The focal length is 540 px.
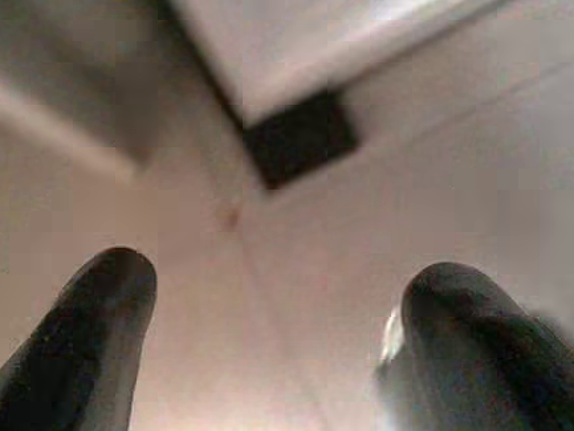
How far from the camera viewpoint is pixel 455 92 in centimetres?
56.8

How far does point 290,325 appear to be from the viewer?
58.2cm

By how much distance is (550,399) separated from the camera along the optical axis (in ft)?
0.208

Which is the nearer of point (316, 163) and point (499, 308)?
point (499, 308)

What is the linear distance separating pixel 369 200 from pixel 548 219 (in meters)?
0.172

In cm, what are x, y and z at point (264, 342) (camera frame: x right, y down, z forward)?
(-2.5, 14.0, 58.7)

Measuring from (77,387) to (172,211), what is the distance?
57.1cm

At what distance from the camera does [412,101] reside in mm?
573

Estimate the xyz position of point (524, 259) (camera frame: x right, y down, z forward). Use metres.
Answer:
(0.231, 0.044, 0.545)

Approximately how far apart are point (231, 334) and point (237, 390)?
2.45 inches

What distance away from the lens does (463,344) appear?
7.9cm

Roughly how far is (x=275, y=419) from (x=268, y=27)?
0.400 m

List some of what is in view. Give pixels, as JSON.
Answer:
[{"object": "dark block", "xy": [304, 139]}]

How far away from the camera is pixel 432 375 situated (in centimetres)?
9.2

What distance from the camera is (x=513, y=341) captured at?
7.2 centimetres

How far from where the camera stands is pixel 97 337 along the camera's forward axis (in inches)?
2.70

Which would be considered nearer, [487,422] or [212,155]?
[487,422]

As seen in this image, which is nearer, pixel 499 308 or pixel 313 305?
pixel 499 308
